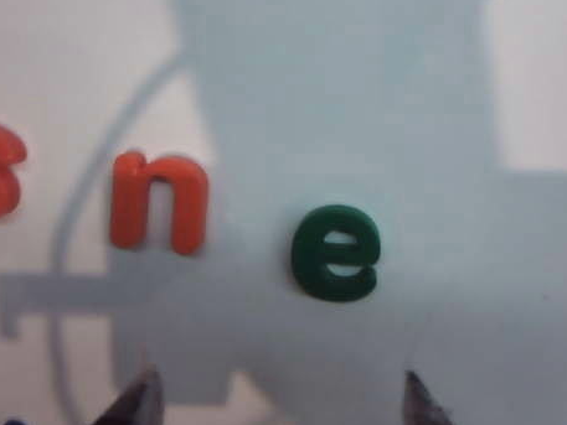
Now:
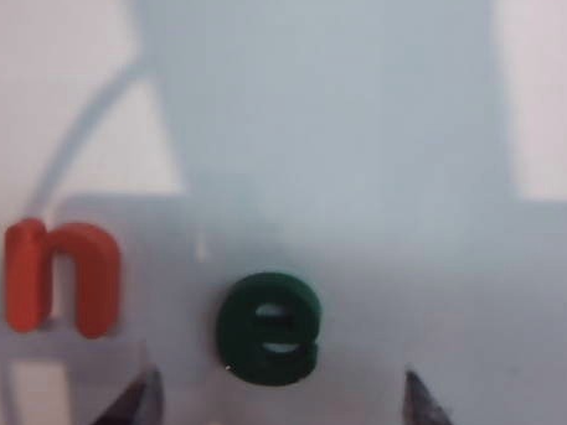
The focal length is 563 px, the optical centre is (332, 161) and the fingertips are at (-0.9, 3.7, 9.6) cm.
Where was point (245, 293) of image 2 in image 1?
[315, 220]
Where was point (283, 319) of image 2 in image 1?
[347, 245]
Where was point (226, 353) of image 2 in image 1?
[298, 272]
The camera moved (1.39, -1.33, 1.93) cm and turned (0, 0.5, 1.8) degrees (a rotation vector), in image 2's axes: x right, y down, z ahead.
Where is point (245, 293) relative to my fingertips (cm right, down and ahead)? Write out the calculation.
Match in image 1: (315, 220)
Lens distortion: small
Without the rotation = (315, 220) rotated by (0, -0.5, -1.8) degrees = (312, 221)
Shift in y = 221 - 293 = -72 px
Pixels from centre = 221 - 161 = 60 px
Depth = (focal length × move down - pixels from centre × move ahead) / shift = (563 × (-1.33) - 60 × 1.93) / (-72) = (-748.79 - 115.8) / (-72) = -864.59 / (-72) = 12.0 cm
Right of the camera = (x - centre x) × depth / focal length = (245 - 332) × 12.0 / 563 = -1.9 cm
Down from the camera = (y - centre y) × depth / focal length = (293 - 161) × 12.0 / 563 = 2.8 cm
Offset = (right, down, depth) - fingertips = (-1.9, 2.8, 12.0) - (-0.9, 3.7, 9.6) = (-1.0, -0.9, 2.4) cm
Between the fingers? no
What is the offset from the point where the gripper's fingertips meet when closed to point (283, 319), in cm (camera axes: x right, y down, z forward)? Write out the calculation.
Match in image 1: (347, 245)
Lens distortion: small
Without the rotation = (347, 245) rotated by (0, -0.5, -1.8) degrees = (345, 245)
Shift in y = 245 - 319 = -74 px
Pixels from centre = 245 - 161 = 84 px
Depth = (focal length × move down - pixels from centre × move ahead) / shift = (563 × (-1.33) - 84 × 1.93) / (-74) = (-748.79 - 162.12) / (-74) = -910.91 / (-74) = 12.3 cm
Right of the camera = (x - centre x) × depth / focal length = (283 - 332) × 12.3 / 563 = -1.1 cm
Down from the camera = (y - centre y) × depth / focal length = (319 - 161) × 12.3 / 563 = 3.5 cm
Offset = (right, down, depth) - fingertips = (-1.1, 3.5, 12.3) - (-0.9, 3.7, 9.6) = (-0.2, -0.2, 2.7) cm
Between the fingers? no
